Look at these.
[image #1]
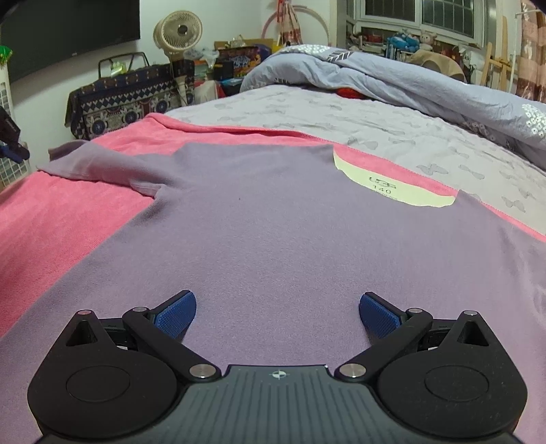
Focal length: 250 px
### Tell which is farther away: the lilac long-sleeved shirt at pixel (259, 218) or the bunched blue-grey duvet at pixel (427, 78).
the bunched blue-grey duvet

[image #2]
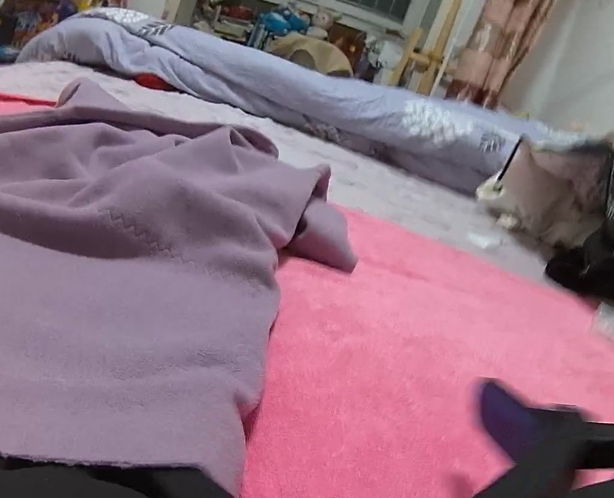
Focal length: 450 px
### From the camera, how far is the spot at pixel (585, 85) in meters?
1.869 m

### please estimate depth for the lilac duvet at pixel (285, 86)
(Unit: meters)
1.010 m

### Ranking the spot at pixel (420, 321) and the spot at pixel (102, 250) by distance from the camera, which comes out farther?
the spot at pixel (420, 321)

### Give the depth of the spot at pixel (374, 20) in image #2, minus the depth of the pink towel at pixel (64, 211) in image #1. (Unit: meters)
2.642 m

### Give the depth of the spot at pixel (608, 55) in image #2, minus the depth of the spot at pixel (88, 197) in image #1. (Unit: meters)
1.464 m

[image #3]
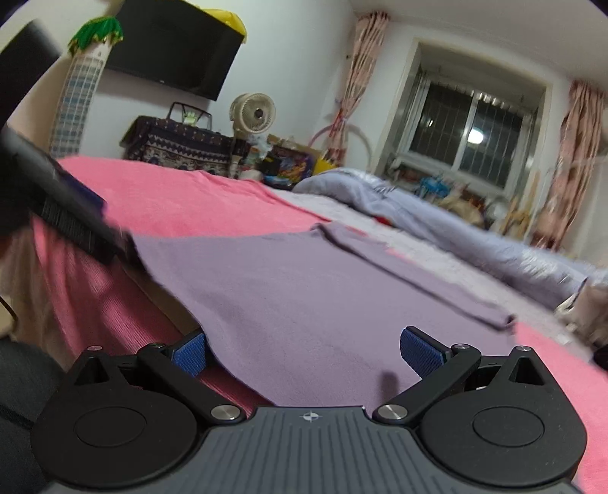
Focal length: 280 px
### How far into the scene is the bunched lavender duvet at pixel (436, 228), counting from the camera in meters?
1.067 m

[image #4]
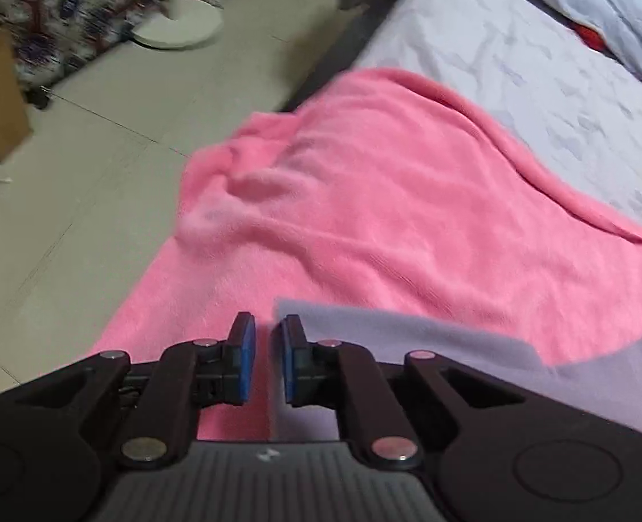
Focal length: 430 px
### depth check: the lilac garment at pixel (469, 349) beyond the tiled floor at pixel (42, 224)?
nope

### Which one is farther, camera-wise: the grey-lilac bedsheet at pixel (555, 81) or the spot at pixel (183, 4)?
the spot at pixel (183, 4)

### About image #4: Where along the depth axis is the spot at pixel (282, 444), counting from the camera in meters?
0.064 m

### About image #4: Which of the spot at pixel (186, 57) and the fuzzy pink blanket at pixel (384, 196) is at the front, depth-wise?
the fuzzy pink blanket at pixel (384, 196)

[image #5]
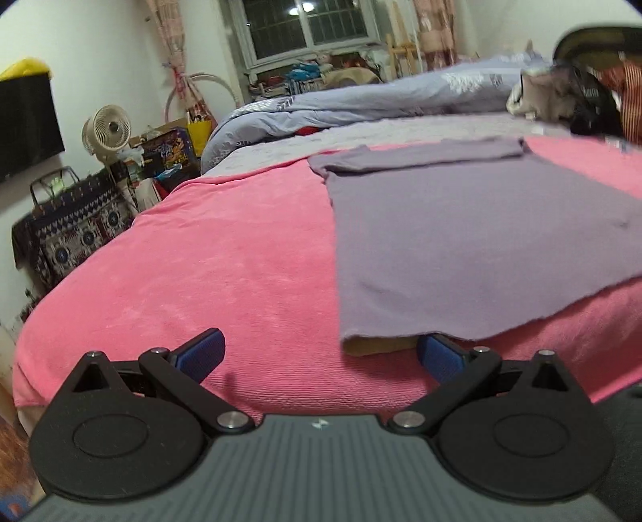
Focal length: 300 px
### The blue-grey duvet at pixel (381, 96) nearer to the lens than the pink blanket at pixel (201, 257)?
nope

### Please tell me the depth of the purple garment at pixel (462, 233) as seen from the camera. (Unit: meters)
0.223 m

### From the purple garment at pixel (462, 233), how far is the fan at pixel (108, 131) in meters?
1.565 m

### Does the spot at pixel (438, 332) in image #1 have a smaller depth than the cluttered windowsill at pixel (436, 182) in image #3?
yep

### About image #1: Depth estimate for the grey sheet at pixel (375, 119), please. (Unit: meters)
0.516 m

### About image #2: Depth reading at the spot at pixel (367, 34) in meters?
2.468 m

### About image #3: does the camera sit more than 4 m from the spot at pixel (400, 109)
nope

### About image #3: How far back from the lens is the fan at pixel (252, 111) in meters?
1.460 m

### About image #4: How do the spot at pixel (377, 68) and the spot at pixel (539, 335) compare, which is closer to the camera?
the spot at pixel (539, 335)

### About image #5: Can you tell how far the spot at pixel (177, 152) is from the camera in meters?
1.828 m

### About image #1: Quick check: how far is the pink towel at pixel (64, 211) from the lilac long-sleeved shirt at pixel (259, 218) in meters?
0.229 m

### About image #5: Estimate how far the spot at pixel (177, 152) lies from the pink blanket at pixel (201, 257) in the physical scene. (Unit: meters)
1.941 m

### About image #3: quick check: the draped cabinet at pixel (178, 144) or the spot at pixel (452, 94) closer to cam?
the draped cabinet at pixel (178, 144)

